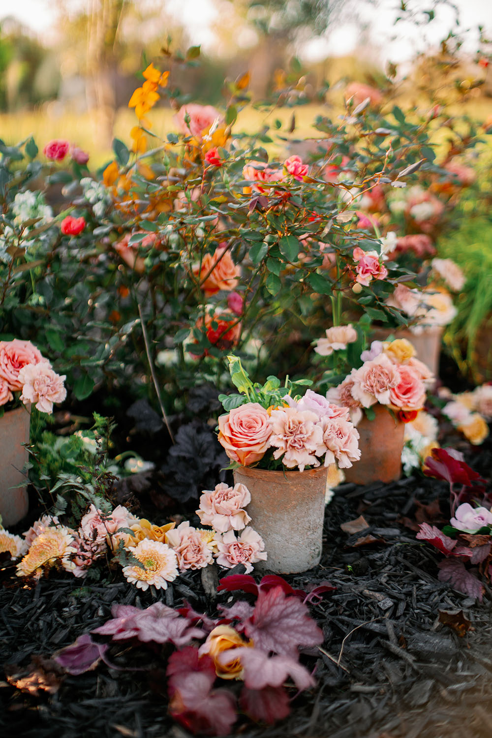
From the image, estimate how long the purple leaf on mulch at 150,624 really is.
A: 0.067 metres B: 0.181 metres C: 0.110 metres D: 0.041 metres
C
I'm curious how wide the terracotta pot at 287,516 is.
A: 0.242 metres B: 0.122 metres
B
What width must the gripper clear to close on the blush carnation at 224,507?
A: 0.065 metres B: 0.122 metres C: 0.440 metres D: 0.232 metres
A
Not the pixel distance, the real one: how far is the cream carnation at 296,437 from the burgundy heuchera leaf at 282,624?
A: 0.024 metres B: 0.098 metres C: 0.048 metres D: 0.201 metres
D
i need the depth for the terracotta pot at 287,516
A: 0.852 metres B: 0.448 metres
A
